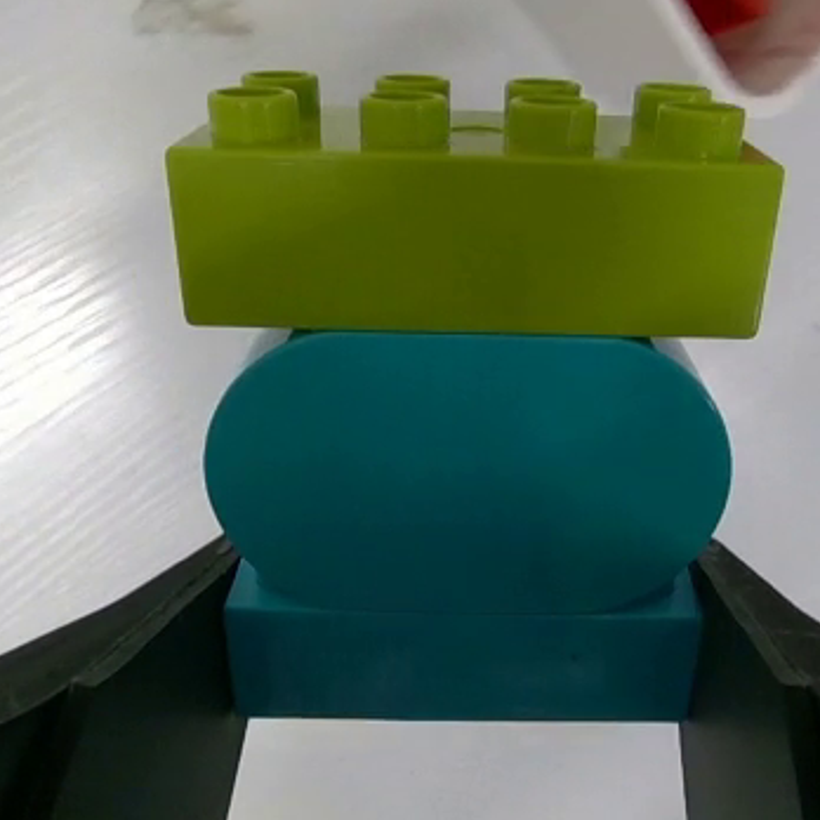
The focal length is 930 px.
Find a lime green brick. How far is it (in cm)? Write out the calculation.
Location: (533, 217)
Edges: (171, 195), (776, 216)
Size in the image = sqrt((776 - 171)^2 + (216 - 195)^2) = 605 px
True size: about 6.4 cm
Distance from the camera = focal length * true size / size in the image = 930 * 6.4 / 605 = 9.8 cm
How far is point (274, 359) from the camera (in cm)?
10.4
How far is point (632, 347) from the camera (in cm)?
10.5
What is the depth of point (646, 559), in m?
0.118
